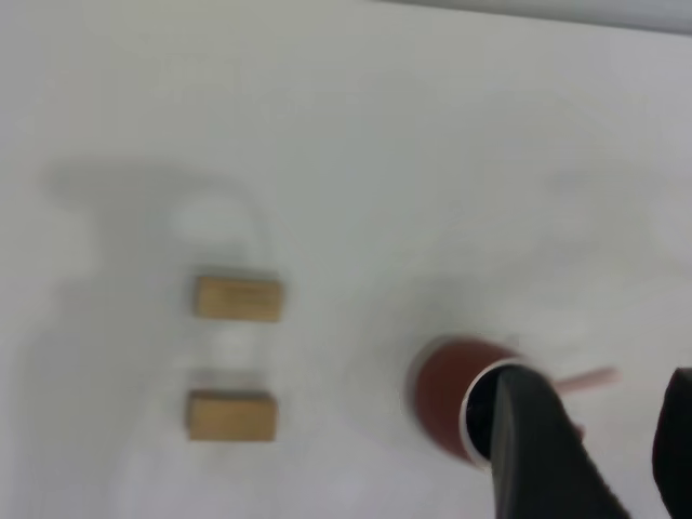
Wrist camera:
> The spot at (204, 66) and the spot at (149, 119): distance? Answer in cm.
5.6 cm
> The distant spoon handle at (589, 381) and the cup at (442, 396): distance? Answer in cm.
16.2 cm
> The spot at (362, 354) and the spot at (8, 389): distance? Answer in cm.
25.1 cm
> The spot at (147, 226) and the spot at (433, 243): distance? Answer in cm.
22.0 cm
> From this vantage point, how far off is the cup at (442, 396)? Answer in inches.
19.1 in
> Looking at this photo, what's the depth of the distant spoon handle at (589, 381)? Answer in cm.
57.1 cm
